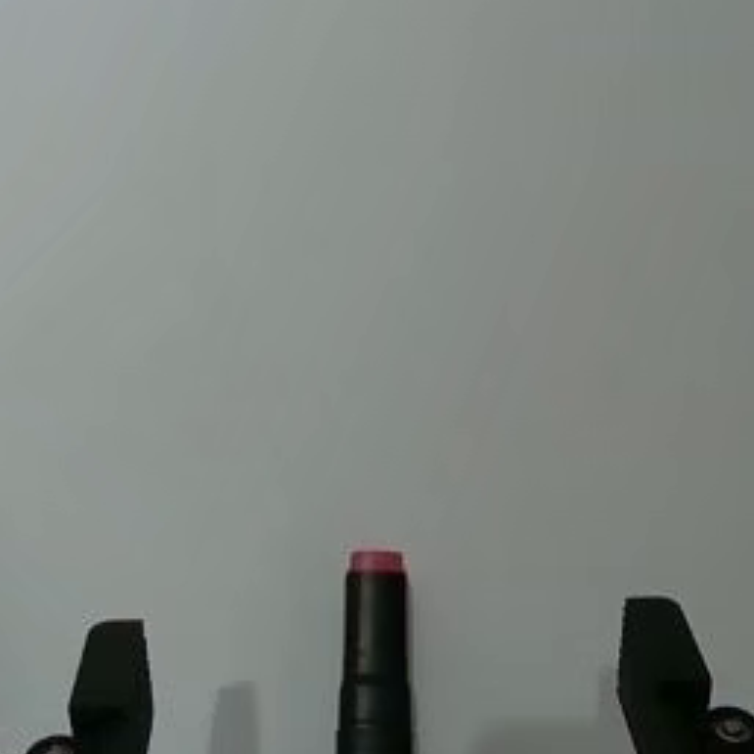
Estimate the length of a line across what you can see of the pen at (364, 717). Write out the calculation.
True size ~ 1.8 cm
Opposite edges: (338, 717), (412, 717)
Apparent size = 412 - 338 = 74 px
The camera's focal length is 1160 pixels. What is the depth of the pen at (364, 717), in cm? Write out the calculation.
Distance from the camera = focal length * true size / apparent size = 1160 * 1.8 / 74 = 28.2 cm
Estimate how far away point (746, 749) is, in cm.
14.3
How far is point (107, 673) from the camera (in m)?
0.161
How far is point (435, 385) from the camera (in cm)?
34.2
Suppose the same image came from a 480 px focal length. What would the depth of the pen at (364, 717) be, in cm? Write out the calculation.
Distance from the camera = focal length * true size / apparent size = 480 * 1.8 / 74 = 11.7 cm
